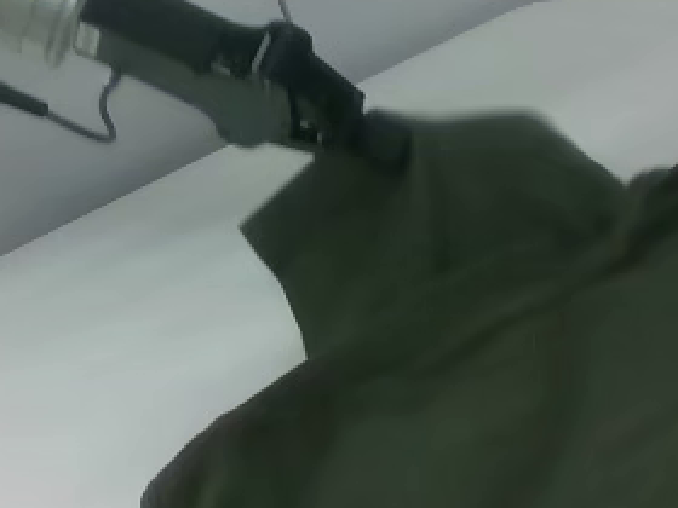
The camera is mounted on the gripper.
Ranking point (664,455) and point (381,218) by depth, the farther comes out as point (381,218).
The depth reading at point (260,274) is 28.0 inches.
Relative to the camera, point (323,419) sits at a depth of 21.8 inches.
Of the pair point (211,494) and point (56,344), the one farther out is point (56,344).
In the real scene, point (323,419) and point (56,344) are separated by 8.5 inches, point to point.
